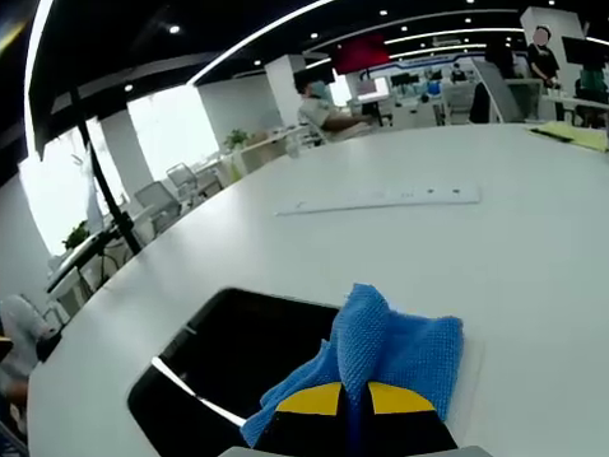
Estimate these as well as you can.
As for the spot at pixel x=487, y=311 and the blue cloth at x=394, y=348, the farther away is the spot at pixel x=487, y=311.
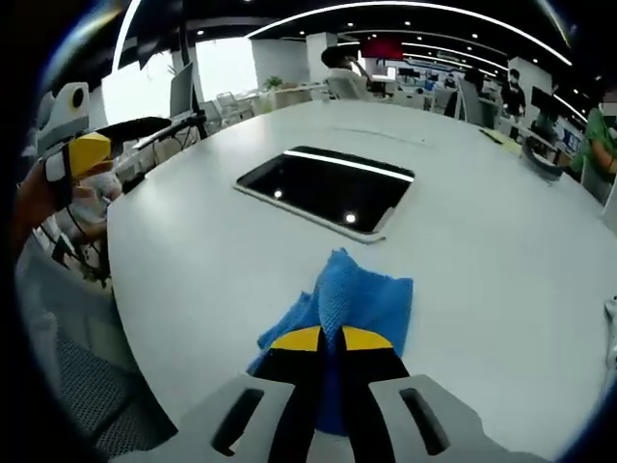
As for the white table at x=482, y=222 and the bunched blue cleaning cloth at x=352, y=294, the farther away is the white table.
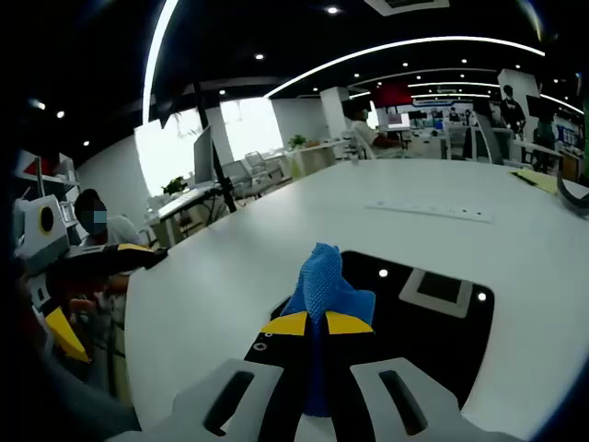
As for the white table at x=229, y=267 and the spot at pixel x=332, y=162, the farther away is the spot at pixel x=332, y=162.
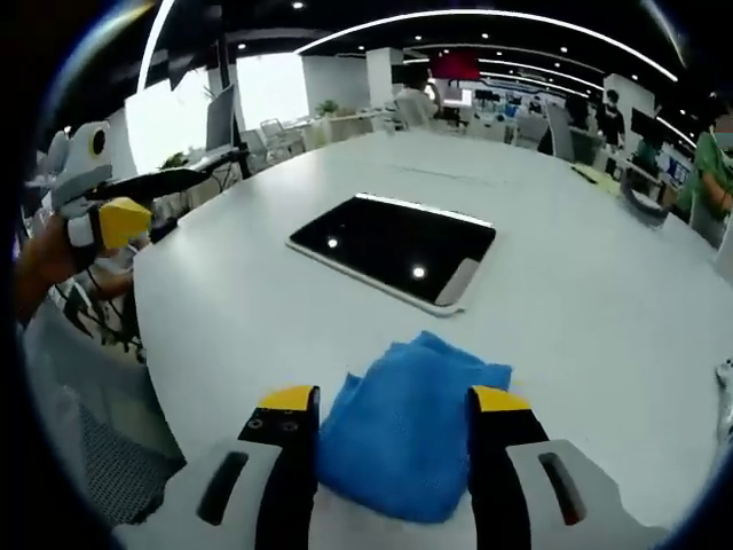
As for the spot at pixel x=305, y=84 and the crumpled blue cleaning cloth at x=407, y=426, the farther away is the spot at pixel x=305, y=84.
